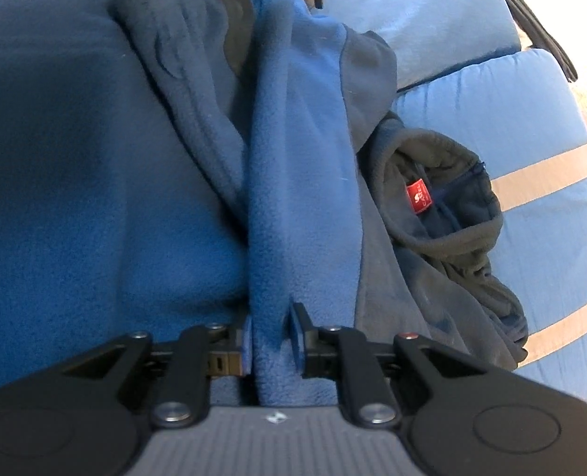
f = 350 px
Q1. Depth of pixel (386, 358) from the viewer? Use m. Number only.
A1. 0.082

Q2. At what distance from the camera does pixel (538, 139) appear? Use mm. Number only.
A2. 360

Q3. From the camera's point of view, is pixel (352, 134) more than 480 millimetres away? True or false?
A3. false

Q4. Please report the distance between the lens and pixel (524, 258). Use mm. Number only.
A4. 372

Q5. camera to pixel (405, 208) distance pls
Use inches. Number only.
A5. 13.5

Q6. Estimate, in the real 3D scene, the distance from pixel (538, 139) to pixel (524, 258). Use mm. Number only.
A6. 157

